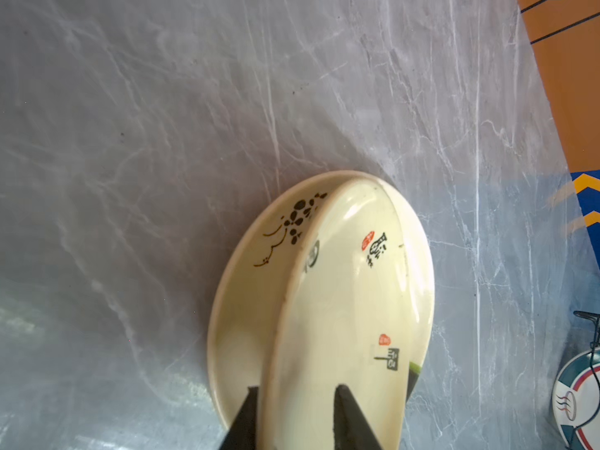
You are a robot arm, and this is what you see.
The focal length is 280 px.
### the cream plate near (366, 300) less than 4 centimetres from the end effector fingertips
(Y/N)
N

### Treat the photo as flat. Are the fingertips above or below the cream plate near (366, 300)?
below

